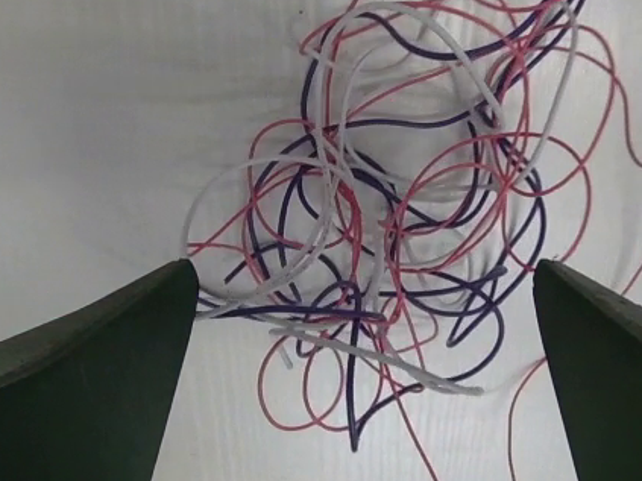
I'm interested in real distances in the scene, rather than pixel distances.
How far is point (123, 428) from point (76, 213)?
0.12m

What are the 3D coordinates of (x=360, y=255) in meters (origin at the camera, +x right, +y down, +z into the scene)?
(0.013, 0.006, 0.219)

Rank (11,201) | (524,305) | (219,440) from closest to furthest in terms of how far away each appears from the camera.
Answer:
(11,201), (524,305), (219,440)

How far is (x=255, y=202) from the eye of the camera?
0.21 m

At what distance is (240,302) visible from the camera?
221mm

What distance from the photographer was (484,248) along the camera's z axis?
21.9 centimetres

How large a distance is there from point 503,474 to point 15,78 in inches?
9.82

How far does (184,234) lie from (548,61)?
0.462ft

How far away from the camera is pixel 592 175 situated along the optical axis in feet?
0.68

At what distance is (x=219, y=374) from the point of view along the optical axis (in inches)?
9.38

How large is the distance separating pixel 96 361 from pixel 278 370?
0.475 ft

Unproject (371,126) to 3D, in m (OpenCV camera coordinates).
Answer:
(0.016, -0.039, 0.200)

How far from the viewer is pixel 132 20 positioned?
185 millimetres

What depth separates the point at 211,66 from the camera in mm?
191

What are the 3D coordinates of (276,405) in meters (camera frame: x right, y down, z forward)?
(-0.019, 0.067, 0.245)

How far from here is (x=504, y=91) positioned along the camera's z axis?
195 millimetres

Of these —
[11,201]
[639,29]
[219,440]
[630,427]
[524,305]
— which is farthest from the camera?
[219,440]

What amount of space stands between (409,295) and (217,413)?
0.304ft

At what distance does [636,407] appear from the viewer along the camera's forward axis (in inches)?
3.50

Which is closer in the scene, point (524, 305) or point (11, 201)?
point (11, 201)

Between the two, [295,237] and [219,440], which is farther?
[219,440]

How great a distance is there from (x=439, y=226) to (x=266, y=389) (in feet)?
0.32
